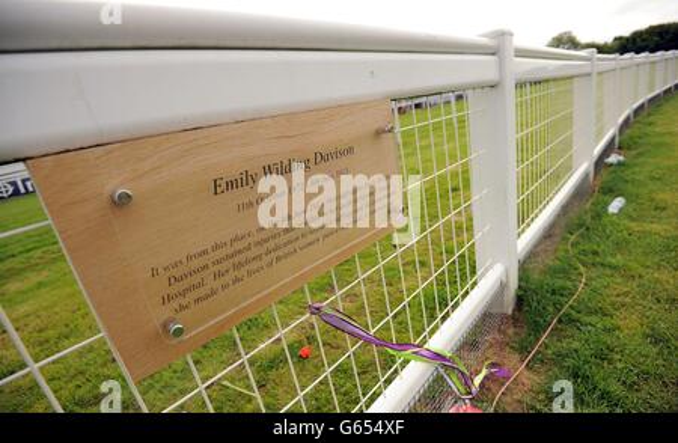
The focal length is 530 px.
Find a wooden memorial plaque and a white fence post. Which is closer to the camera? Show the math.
Wooden memorial plaque: at (201, 222), depth ≈ 86.9 cm
White fence post: at (496, 172), depth ≈ 184.6 cm
Comparison: 86.9 < 184.6
Closer to the camera: wooden memorial plaque
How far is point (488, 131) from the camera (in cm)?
181.1
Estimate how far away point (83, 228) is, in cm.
75.7
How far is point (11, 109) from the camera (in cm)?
69.1
